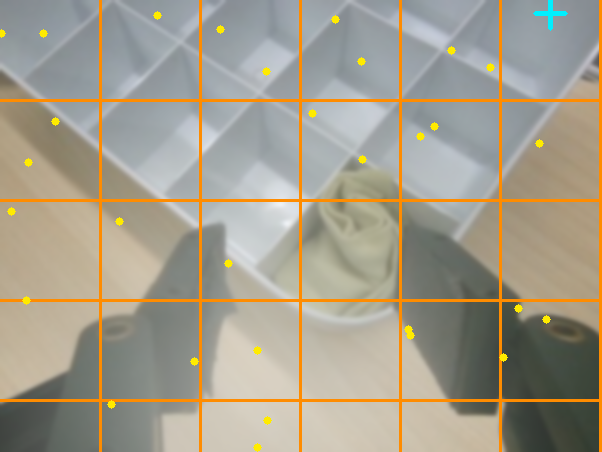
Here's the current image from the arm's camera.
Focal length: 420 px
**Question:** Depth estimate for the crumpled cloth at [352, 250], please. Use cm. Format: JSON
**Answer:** {"value_cm": 18.9}

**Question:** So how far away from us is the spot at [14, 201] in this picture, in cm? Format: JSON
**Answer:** {"value_cm": 27.1}

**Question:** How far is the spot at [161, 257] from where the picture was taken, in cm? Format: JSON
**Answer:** {"value_cm": 25.4}

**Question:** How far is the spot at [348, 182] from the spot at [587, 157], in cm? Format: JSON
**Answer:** {"value_cm": 17.0}

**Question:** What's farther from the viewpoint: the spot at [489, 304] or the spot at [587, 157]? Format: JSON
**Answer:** {"value": "spot at [587, 157]"}

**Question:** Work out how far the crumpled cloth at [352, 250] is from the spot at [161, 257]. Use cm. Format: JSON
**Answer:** {"value_cm": 12.7}

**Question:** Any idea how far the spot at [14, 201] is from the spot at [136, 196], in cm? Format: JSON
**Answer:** {"value_cm": 8.7}

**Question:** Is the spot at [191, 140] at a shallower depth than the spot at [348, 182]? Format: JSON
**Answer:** {"value": false}

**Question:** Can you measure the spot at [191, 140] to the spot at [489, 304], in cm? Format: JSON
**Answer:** {"value_cm": 24.5}

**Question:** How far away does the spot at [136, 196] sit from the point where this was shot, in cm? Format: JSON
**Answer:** {"value_cm": 26.9}

